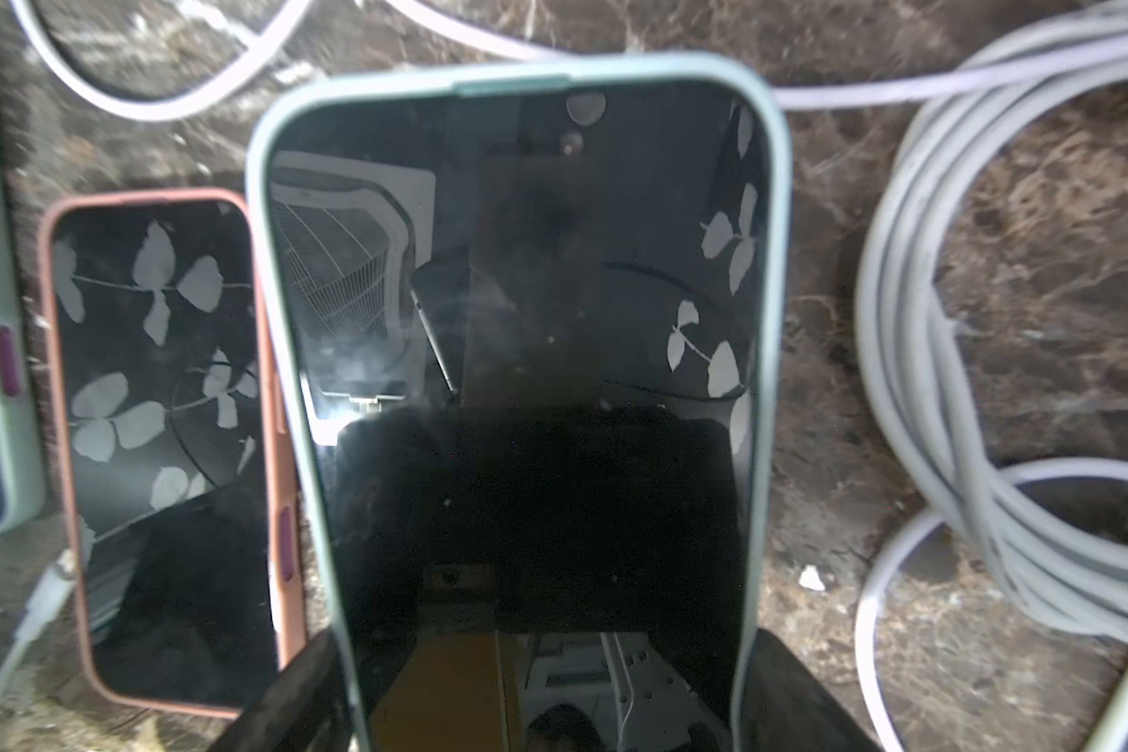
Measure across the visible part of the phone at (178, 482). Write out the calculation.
Real size ≈ 15.5 cm
Opposite edges: (145, 191), (205, 714)
Size in pixels = √((205 − 145)² + (714 − 191)²) = 526 px
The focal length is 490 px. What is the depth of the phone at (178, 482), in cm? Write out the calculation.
Depth = focal length × real size / size in pixels = 490 × 15.5 / 526 = 14.4 cm
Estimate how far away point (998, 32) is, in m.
0.12
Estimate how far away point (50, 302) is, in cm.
15.1
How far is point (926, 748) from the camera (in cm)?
13.4
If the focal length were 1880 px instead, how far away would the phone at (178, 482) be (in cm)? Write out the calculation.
Depth = focal length × real size / size in pixels = 1880 × 15.5 / 526 = 55.4 cm
